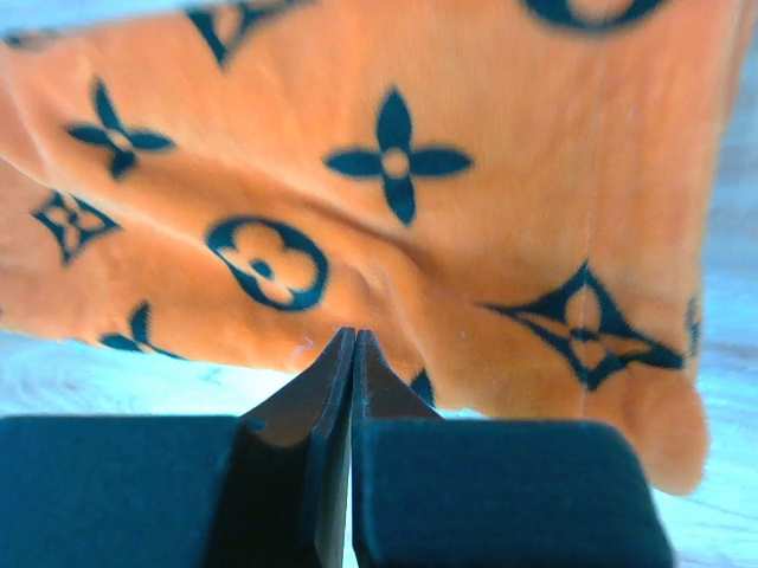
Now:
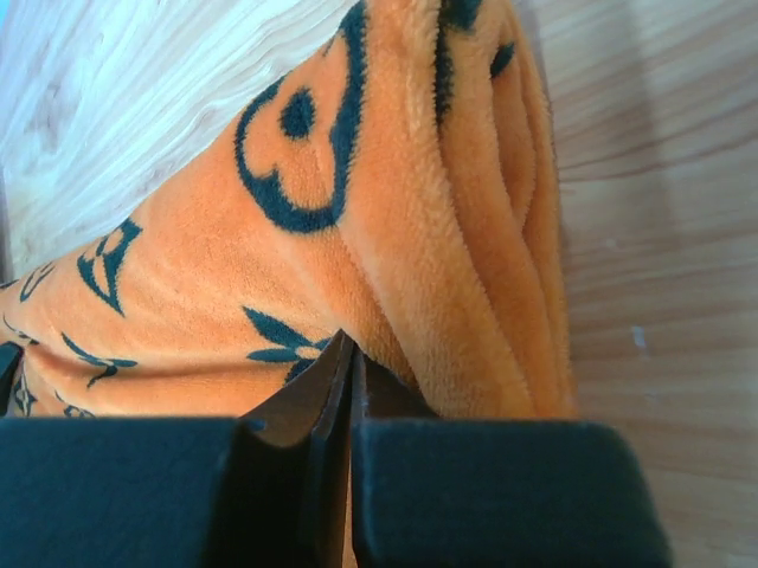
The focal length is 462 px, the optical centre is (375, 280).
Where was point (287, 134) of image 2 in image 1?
out of view
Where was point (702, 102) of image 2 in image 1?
out of view
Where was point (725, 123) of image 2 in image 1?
out of view
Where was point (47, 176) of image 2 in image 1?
out of view
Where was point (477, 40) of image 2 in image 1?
out of view
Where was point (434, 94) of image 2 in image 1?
out of view
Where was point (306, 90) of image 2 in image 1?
out of view
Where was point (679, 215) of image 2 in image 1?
out of view
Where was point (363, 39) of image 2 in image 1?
out of view
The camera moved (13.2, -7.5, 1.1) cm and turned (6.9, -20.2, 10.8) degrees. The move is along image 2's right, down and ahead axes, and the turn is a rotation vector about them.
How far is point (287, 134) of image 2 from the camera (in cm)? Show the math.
In image 1: out of view, so can't triangulate
Estimated depth ≈ 11.5 cm
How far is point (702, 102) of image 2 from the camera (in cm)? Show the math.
In image 1: out of view, so can't triangulate
Estimated depth ≈ 9.5 cm
